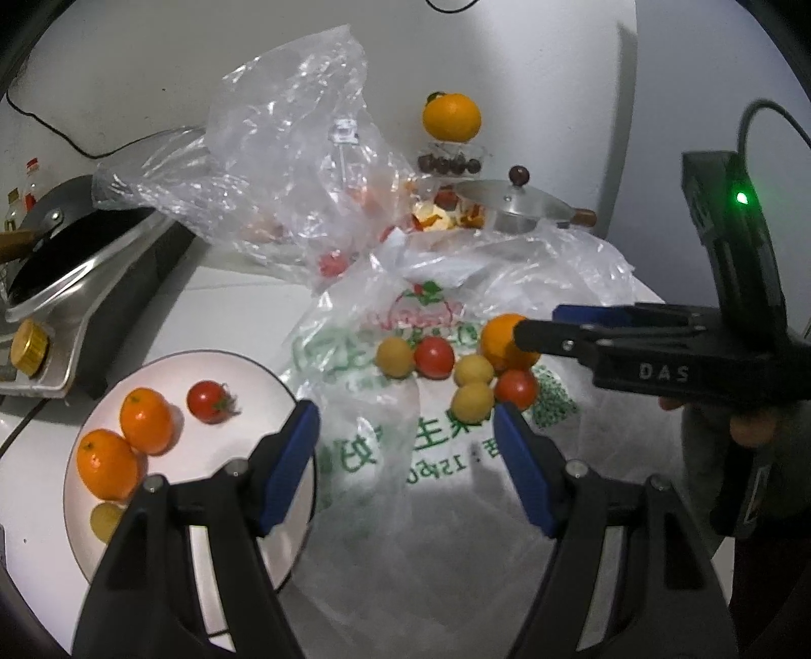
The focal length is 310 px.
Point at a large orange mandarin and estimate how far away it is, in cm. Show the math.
Position in the image: (496, 346)
Edge pixels: (495, 317), (517, 369)
Apparent size = sqrt((517 - 495)^2 + (369 - 317)^2) = 56 px
Real size ≈ 3.8 cm
Depth = focal length * real size / apparent size = 310 * 3.8 / 56 = 21.0 cm
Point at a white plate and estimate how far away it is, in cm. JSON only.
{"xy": [204, 447], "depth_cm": 14.8}
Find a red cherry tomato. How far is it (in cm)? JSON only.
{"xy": [519, 388], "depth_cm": 18.3}
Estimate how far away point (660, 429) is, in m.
0.169
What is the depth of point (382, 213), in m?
0.306
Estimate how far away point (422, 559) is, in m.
0.117
